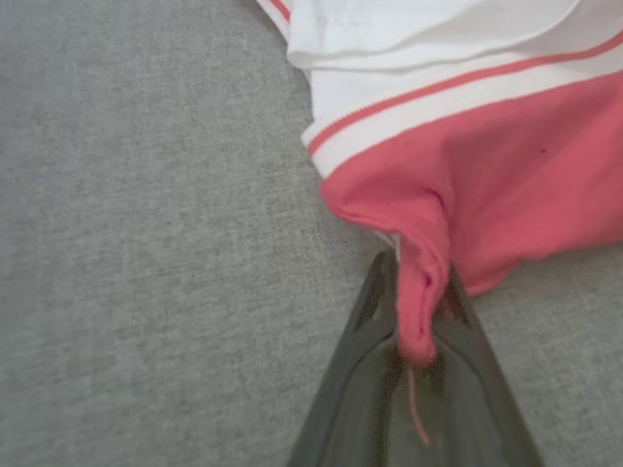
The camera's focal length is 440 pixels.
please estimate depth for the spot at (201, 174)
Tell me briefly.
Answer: The camera sees the spot at (201, 174) at a depth of 12.1 centimeters.
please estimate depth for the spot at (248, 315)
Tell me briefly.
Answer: The camera sees the spot at (248, 315) at a depth of 10.0 centimeters.
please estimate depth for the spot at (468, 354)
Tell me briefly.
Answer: The camera sees the spot at (468, 354) at a depth of 7.0 centimeters.
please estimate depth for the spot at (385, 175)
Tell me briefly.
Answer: The camera sees the spot at (385, 175) at a depth of 9.2 centimeters.
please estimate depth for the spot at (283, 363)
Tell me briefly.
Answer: The camera sees the spot at (283, 363) at a depth of 9.4 centimeters.
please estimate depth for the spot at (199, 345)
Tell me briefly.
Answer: The camera sees the spot at (199, 345) at a depth of 9.9 centimeters.
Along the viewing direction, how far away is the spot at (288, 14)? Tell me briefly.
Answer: The spot at (288, 14) appears at a camera distance of 14.4 centimeters.
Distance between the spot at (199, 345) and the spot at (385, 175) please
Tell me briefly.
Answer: Measured in 3D, the distance from the spot at (199, 345) to the spot at (385, 175) is 5.3 centimeters.
